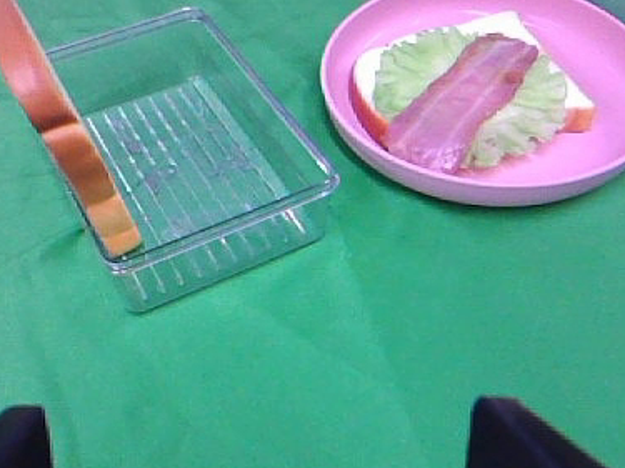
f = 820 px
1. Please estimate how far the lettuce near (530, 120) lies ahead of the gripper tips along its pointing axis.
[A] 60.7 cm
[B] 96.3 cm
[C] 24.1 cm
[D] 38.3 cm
D
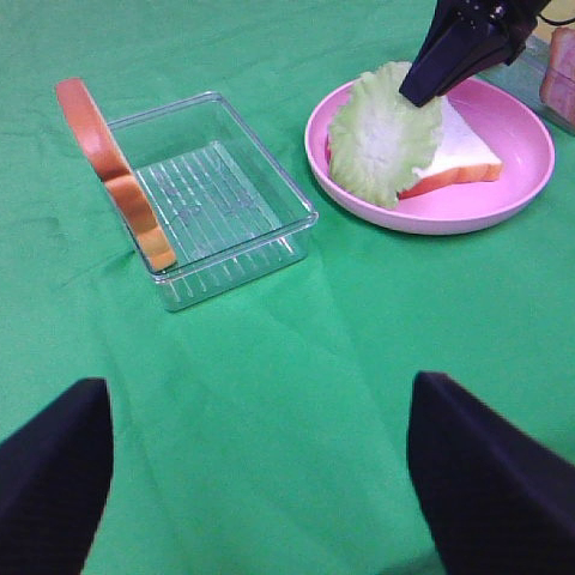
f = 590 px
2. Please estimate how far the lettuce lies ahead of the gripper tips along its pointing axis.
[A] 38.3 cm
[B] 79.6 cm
A
